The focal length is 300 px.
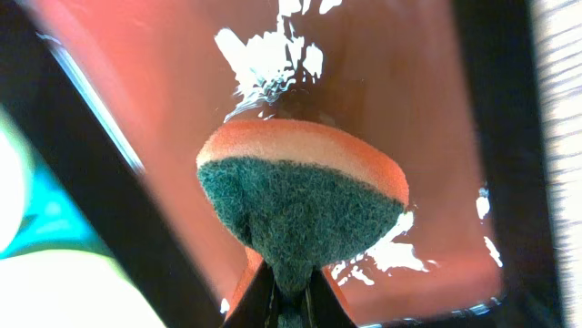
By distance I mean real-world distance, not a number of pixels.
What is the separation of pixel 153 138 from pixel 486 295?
0.200 meters

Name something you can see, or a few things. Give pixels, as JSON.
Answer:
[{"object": "orange-and-green sponge", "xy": [300, 196]}]

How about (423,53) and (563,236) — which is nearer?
(423,53)

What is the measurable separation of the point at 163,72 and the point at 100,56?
1.15 inches

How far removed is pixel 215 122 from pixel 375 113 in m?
0.073

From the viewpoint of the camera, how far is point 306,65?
0.125 meters

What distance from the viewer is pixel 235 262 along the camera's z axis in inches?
6.75

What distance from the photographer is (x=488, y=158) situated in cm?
13.4

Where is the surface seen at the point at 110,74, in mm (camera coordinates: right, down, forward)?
(-81, -40, 134)

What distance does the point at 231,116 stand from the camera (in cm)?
13.7

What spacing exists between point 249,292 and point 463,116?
0.115 m

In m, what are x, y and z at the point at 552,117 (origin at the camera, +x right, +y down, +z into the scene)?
(0.115, -0.020, 0.127)

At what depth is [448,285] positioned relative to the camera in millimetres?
165

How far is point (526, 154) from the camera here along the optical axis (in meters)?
0.131

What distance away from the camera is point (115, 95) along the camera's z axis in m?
0.137

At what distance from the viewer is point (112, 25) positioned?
12.5 centimetres

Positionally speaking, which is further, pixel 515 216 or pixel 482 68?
pixel 515 216
